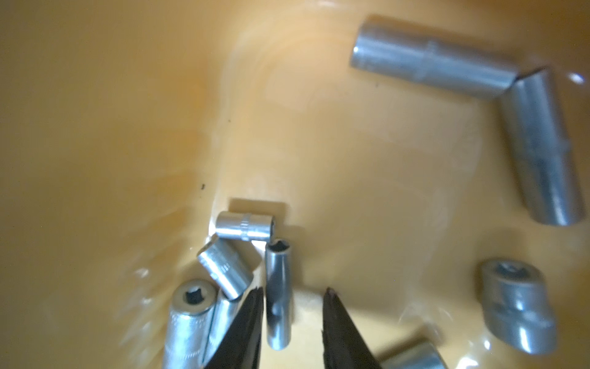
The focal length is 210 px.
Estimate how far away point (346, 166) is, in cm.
8.1
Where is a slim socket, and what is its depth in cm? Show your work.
Pixel: (278, 297)
Endpoints: (278, 239), (280, 350)
Size in the image = sqrt((280 - 278)**2 + (350 - 239)**2) = 111 px
Real size ~ 4.9 cm
Depth = focal length * real size / size in the image = 210 * 4.9 / 111 = 9.3 cm
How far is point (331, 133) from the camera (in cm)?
7.9
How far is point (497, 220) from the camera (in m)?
0.08
